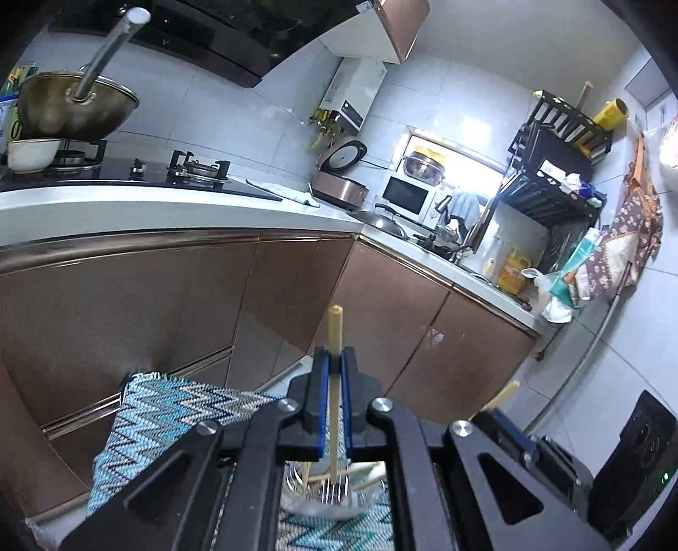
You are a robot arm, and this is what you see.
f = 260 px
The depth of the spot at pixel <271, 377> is 104.7cm.
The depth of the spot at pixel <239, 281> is 57.7cm.
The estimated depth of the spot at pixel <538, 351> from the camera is 77.5cm.
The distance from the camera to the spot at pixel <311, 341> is 129.0cm.
